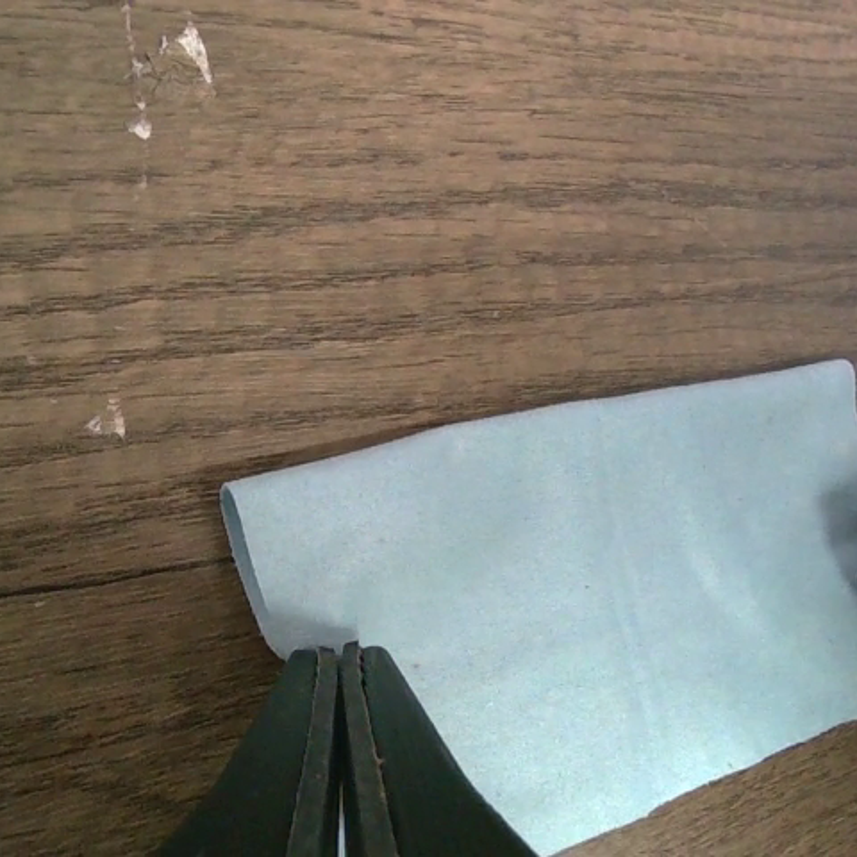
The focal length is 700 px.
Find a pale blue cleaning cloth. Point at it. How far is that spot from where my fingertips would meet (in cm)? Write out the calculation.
Where the fingertips would meet: at (340, 689), depth ≈ 9.5 cm
Pale blue cleaning cloth: at (620, 607), depth ≈ 12.0 cm
Forward = object depth - fingertip depth = 12.0 - 9.5 = 2.5 cm
Right of the fingertips ≈ 4.9 cm
Down from the fingertips ≈ -0.5 cm
Distance = √(forward² + right² + down²) = √(2.5² + 4.9² + (-0.5)²) = 5.5 cm
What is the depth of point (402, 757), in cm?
6.2
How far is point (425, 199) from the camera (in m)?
0.125
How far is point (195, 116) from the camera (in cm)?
11.3
